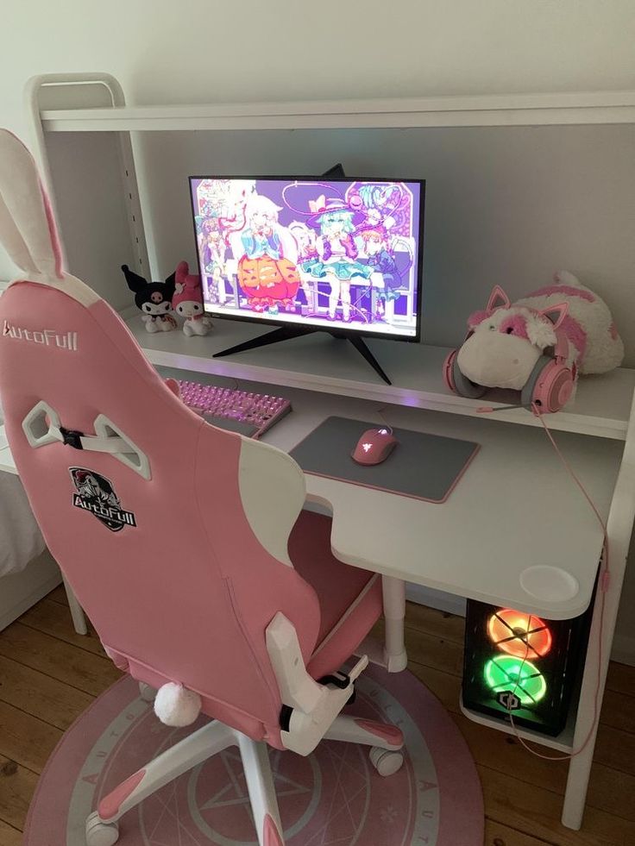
Q: Along the viewing direction, how far away is the chair seat cushion at (x=334, y=594)? Use a full sentence.
A: The depth at the chair seat cushion at (x=334, y=594) is 2.02 metres.
